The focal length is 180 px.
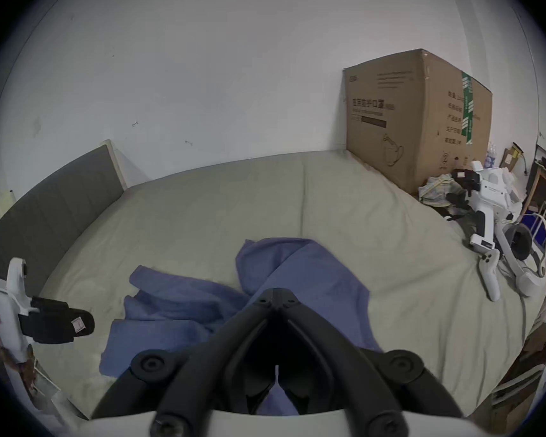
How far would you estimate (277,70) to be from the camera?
2.378 ft

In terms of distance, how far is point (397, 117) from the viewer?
477mm

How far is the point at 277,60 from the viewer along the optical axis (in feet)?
2.272

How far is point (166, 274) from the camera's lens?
1.109 ft

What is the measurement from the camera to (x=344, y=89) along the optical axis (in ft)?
2.606

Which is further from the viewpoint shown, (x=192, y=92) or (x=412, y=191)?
(x=192, y=92)

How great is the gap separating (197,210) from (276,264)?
360mm

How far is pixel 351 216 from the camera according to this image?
43.9cm

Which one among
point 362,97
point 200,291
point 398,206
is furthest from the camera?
point 362,97

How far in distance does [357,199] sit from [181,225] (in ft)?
1.737

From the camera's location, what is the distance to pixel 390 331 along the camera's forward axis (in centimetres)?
19.9

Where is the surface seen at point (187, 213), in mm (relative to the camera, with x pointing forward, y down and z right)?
(550, -14, -280)

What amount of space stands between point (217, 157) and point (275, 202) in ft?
2.057

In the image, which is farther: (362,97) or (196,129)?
(196,129)

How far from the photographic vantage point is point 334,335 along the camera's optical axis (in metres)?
0.061

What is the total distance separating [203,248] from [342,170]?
1.983 feet

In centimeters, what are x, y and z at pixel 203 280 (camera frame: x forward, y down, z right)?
(32.1, 12.0, -13.5)

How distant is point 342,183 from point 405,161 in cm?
25.0

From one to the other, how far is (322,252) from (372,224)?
0.174 metres

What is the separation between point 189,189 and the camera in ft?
2.392

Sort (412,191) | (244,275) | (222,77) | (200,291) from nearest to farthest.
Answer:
(200,291) < (244,275) < (412,191) < (222,77)

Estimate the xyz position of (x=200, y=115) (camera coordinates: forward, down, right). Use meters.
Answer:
(0.833, -0.560, -0.399)

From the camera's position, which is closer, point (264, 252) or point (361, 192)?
point (264, 252)
